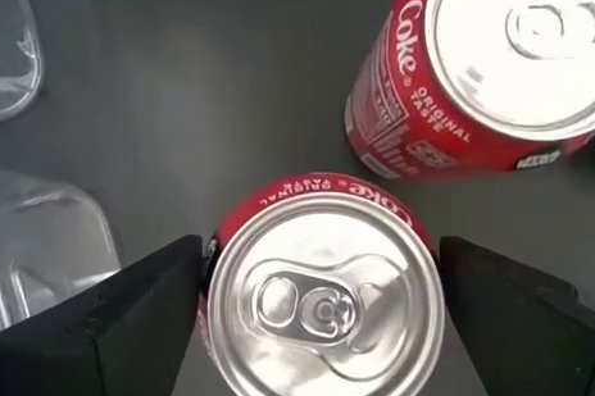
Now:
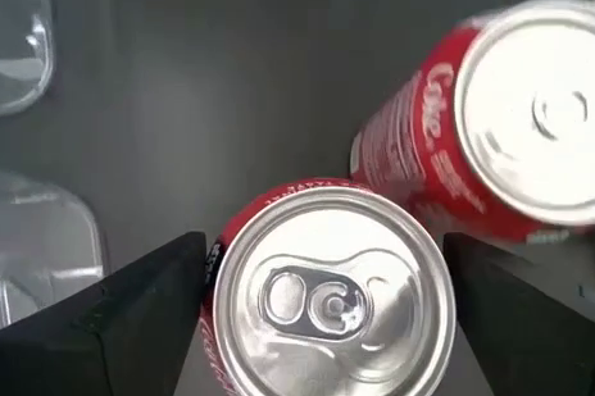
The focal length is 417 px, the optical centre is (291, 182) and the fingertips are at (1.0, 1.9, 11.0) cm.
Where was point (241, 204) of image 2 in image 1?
[241, 195]
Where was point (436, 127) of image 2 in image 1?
[412, 63]
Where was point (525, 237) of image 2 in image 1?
[515, 164]
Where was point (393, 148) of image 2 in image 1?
[376, 94]
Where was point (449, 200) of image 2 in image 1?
[434, 135]
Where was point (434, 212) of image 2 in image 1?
[422, 152]
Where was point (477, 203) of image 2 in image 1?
[462, 133]
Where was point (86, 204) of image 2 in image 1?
[94, 199]
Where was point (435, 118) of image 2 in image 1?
[409, 54]
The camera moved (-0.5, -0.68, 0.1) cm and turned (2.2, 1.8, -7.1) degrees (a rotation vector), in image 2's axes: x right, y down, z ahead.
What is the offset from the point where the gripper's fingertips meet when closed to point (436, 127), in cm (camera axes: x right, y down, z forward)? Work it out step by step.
Match in image 1: (412, 63)
Lens distortion: small
With the camera's turn undone = (412, 63) rotated by (-2.2, -1.8, 7.1) degrees = (409, 96)
Shift in y = 96 - 127 = -31 px
Pixels from centre = 96 - 182 = -86 px
Depth = (focal length · move down - pixels from centre · move ahead) / shift = (417 · (-0.68) - (-86) · 0.1) / (-31) = (-283.56 - (-8.6)) / (-31) = -274.96 / (-31) = 8.9 cm
Right of the camera = (x - centre x) · depth / focal length = (436 - 291) · 8.9 / 417 = 3.1 cm
Down from the camera = (y - centre y) · depth / focal length = (127 - 182) · 8.9 / 417 = -1.2 cm
Offset = (right, down, depth) - fingertips = (3.1, -1.2, 8.9) - (1.0, 1.9, 11.0) = (2.1, -3.1, -2.1) cm
Between the fingers? no
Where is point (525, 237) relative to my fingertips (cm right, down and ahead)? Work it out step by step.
Match in image 1: (515, 164)
Lens distortion: small
With the camera's turn undone = (515, 164) rotated by (-2.2, -1.8, 7.1) degrees = (498, 207)
Shift in y = 207 - 237 = -30 px
Pixels from centre = 207 - 182 = 25 px
Depth = (focal length · move down - pixels from centre · move ahead) / shift = (417 · (-0.68) - 25 · 0.1) / (-30) = (-283.56 - 2.5) / (-30) = -286.06 / (-30) = 9.5 cm
Right of the camera = (x - centre x) · depth / focal length = (525 - 291) · 9.5 / 417 = 5.3 cm
Down from the camera = (y - centre y) · depth / focal length = (237 - 182) · 9.5 / 417 = 1.3 cm
Offset = (right, down, depth) - fingertips = (5.3, 1.3, 9.5) - (1.0, 1.9, 11.0) = (4.3, -0.6, -1.5) cm
Between the fingers? maybe
